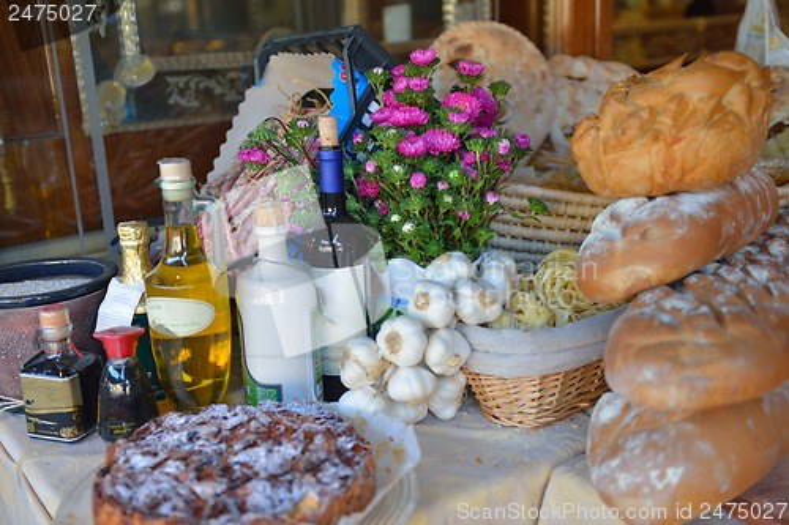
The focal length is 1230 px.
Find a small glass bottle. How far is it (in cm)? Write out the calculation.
Pixel: (190, 294)
Edges: (183, 161), (196, 407)
Apparent span = √((196 - 183)² + (407 - 161)²) = 246 px
Real span ≈ 28.0 cm
Distance = focal length × real span / apparent span = 1230 × 28.0 / 246 = 140.0 cm
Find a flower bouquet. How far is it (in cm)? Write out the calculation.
Pixel: (433, 160)
Edges: (415, 262), (434, 51)
Apparent span = √((434 - 415)² + (262 - 51)²) = 212 px
Real span ≈ 25.6 cm
Distance = focal length × real span / apparent span = 1230 × 25.6 / 212 = 148.5 cm
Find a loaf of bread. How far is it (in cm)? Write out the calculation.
Pixel: (671, 235)
Edges: (578, 273), (777, 193)
Apparent span = √((777 - 578)² + (273 - 193)²) = 214 px
Real span ≈ 22.4 cm
Distance = focal length × real span / apparent span = 1230 × 22.4 / 214 = 128.7 cm
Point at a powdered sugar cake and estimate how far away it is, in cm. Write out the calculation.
Pixel: (235, 469)
Edges: (97, 478), (374, 462)
Apparent span = √((374 - 97)² + (478 - 462)²) = 277 px
Real span ≈ 26.3 cm
Distance = focal length × real span / apparent span = 1230 × 26.3 / 277 = 116.8 cm
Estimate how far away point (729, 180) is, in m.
1.336
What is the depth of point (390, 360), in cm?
135.9
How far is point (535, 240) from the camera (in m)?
1.632
